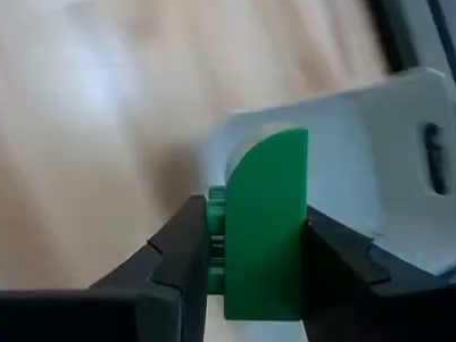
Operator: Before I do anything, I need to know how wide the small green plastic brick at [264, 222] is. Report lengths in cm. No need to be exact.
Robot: Approximately 2 centimeters.
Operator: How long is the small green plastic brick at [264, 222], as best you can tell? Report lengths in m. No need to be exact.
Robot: It measures roughly 0.04 meters.
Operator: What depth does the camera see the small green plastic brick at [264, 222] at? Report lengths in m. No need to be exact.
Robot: Its depth is about 0.09 meters.
